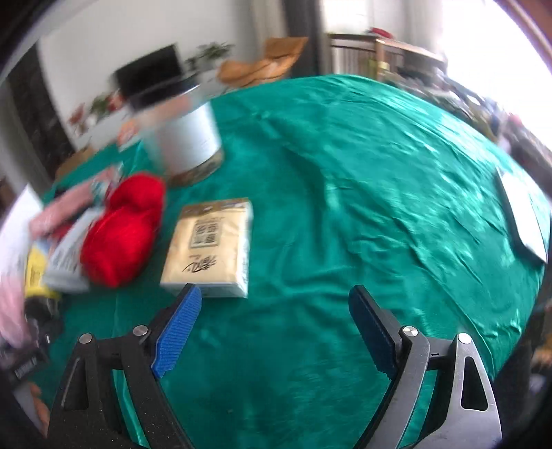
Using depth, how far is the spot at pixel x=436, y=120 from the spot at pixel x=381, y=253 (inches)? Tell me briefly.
Straight line: 14.8 inches.
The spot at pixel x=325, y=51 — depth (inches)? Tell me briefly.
It's about 67.0 inches away.
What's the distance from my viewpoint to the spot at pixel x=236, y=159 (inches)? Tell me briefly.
Around 9.8 inches.
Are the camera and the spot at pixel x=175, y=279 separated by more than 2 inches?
yes
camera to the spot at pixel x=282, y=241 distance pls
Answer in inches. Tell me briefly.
Roughly 6.4 inches from the viewpoint.
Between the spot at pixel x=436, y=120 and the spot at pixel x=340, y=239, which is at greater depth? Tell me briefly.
I'd go with the spot at pixel x=436, y=120.
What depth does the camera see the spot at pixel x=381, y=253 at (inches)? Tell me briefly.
It's roughly 5.6 inches from the lens.
